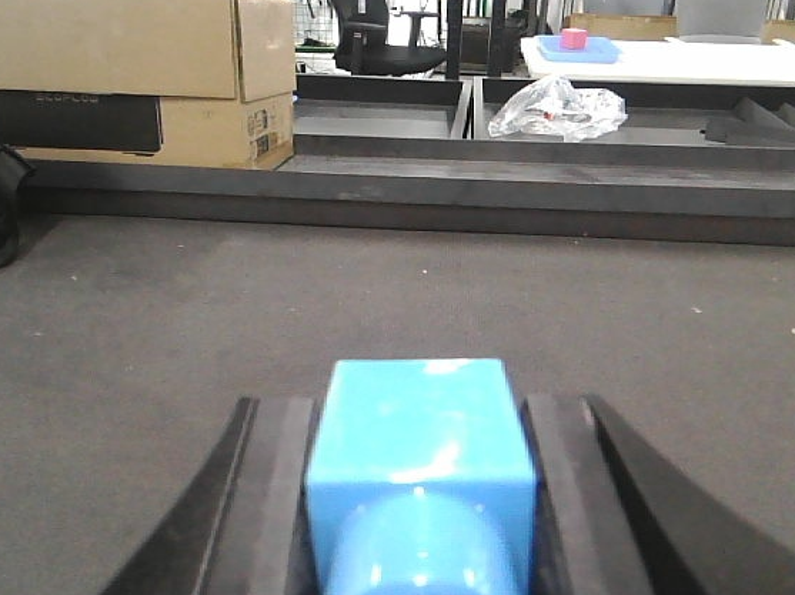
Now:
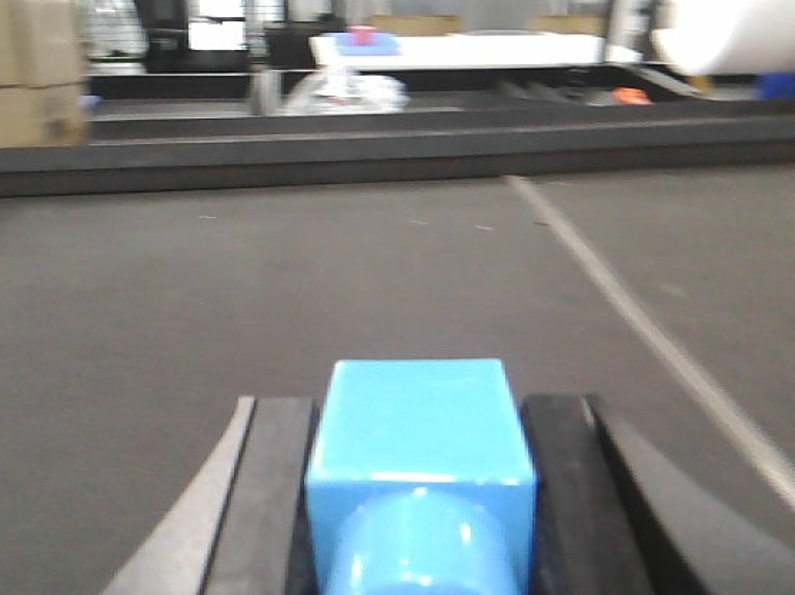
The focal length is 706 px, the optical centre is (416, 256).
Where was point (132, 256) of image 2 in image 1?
[338, 307]
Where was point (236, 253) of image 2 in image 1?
[456, 316]
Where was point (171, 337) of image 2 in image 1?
hidden
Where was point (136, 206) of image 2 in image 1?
[342, 240]
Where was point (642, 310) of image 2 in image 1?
out of view
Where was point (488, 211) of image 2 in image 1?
[774, 285]
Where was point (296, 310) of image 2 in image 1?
hidden
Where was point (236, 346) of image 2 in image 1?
hidden
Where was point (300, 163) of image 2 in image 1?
[530, 203]
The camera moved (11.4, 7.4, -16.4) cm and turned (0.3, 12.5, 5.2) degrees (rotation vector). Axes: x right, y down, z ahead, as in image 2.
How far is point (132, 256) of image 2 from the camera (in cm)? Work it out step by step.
Same point in image 1: (338, 307)
Lens distortion: small
Without the rotation = (338, 307) rotated by (-0.3, -12.5, -5.2) degrees = (181, 328)
Shift in y = 328 - 256 = 72 px
Pixels from centre = 328 - 256 = 72 px
Depth = (focal length · move down - pixels from centre · move ahead) / shift = (706 · 7.4 - 72 · (-16.4)) / 72 = (5224.4 - (-1180.8)) / 72 = 6405.2 / 72 = 89.0 cm
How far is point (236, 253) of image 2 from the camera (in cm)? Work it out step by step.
Same point in image 1: (456, 316)
Lens distortion: small
Without the rotation = (456, 316) rotated by (-0.3, -12.5, -5.2) degrees = (307, 324)
Shift in x = 307 - 236 = 71 px
Pixels from centre = 307 - 416 = -109 px
Depth = (focal length · move right - pixels from centre · move ahead) / shift = (706 · 11.4 - (-109) · (-16.4)) / 71 = (8048.4 - 1787.6) / 71 = 6260.8 / 71 = 88.2 cm
